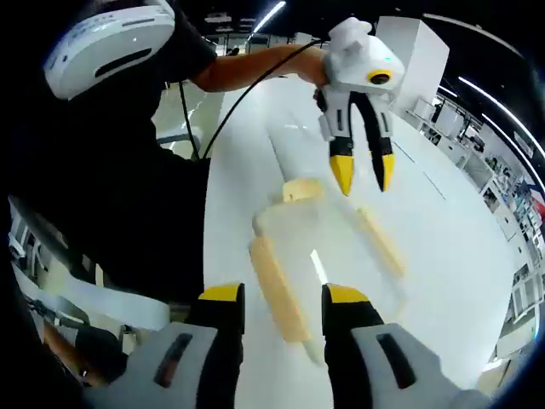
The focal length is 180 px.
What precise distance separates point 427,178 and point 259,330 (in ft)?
1.864

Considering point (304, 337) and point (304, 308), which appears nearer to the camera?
point (304, 337)

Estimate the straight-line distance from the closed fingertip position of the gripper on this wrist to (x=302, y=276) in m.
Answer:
0.057

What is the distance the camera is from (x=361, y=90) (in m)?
0.162

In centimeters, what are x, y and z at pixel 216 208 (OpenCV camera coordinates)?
(-8.5, 0.1, 22.4)

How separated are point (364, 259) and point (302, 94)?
2.767 ft

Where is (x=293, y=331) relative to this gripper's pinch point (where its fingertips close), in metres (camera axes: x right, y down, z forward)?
(-0.001, 0.062, 0.012)

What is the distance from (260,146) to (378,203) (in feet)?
0.812

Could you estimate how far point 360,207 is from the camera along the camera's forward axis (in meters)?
0.268

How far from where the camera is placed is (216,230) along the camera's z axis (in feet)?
0.663

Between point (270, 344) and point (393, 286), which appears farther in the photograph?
point (393, 286)

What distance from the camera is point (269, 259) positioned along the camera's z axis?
18.5 centimetres

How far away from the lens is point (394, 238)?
23.4 cm

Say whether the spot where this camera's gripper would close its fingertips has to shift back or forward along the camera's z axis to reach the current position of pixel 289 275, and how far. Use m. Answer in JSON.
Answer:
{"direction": "forward", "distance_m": 0.052}

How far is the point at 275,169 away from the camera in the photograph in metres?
0.297

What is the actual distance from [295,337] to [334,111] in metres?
0.237

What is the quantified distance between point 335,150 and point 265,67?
18.4 cm

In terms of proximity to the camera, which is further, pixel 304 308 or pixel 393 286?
pixel 393 286

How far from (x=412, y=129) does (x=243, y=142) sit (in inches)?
43.56

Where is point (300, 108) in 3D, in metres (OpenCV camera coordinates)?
(0.063, -0.351, 0.568)

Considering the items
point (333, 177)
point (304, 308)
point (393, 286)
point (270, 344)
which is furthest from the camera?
point (333, 177)

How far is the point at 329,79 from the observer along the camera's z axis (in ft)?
0.530

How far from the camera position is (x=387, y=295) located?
0.567 feet

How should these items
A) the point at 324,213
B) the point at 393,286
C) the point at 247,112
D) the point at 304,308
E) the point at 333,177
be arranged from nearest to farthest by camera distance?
the point at 304,308
the point at 393,286
the point at 324,213
the point at 333,177
the point at 247,112

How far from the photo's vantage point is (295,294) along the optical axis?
0.167 meters

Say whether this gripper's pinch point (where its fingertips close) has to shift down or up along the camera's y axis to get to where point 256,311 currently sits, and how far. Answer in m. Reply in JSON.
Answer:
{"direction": "down", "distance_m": 0.043}

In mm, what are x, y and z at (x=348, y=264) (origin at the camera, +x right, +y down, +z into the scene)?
(79, 68, 197)
